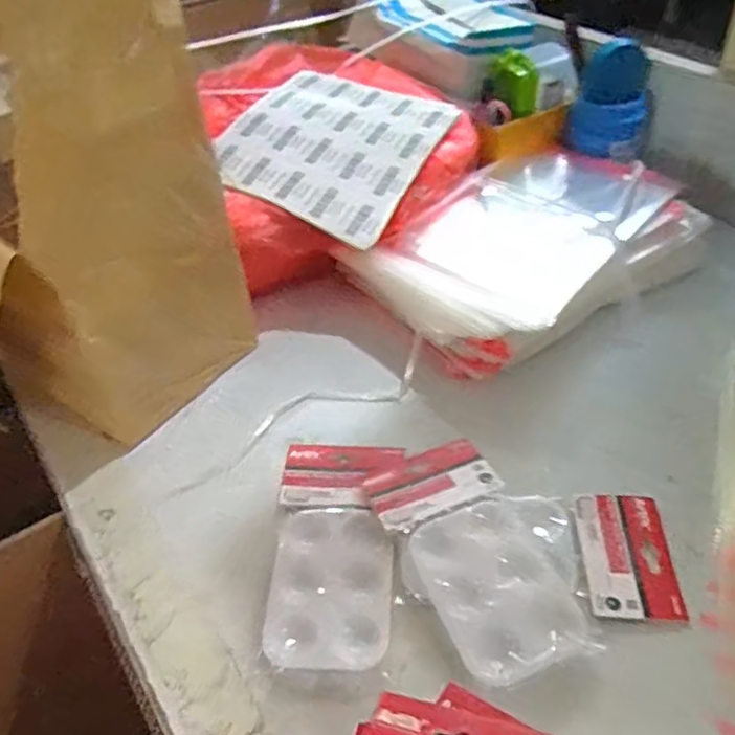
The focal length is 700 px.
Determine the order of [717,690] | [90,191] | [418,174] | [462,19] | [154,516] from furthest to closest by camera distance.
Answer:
[462,19]
[418,174]
[154,516]
[90,191]
[717,690]

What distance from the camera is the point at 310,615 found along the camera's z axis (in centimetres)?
48.0

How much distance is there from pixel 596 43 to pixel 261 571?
66.9cm

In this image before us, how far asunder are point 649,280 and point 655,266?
22mm

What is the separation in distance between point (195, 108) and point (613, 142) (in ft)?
1.67

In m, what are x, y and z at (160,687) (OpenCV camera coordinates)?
(-0.137, 0.213, 0.463)

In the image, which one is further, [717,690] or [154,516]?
[154,516]

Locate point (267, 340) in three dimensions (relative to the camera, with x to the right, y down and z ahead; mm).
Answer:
(-100, -27, 699)

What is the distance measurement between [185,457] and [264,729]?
0.798 feet

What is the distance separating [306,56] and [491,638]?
2.318ft

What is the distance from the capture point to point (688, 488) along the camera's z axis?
21.35 inches

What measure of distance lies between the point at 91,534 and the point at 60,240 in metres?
0.23

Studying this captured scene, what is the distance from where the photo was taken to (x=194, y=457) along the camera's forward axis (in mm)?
606

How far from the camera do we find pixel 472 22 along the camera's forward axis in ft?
2.98

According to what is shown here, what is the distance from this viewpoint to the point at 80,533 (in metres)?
0.55

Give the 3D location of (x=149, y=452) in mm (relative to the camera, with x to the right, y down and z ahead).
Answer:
(-192, 75, 612)

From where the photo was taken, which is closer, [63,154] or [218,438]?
[63,154]

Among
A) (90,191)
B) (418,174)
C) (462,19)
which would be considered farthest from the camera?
(462,19)

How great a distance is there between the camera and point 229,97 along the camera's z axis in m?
0.78

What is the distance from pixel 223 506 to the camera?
56.4 centimetres

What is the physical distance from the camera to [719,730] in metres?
0.41

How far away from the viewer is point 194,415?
63.9 centimetres
